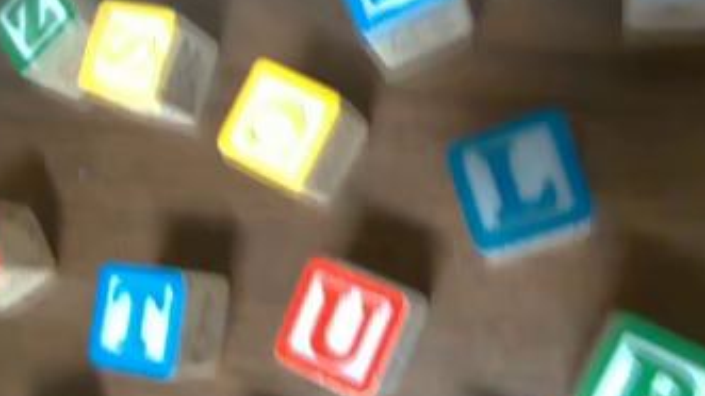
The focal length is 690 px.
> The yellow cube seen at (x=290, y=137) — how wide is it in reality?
0.040m
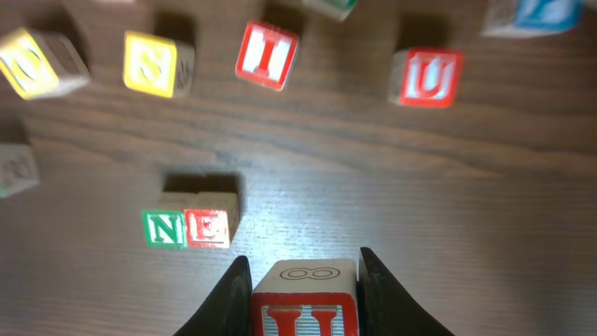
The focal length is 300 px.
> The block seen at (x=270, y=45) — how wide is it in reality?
0.030m
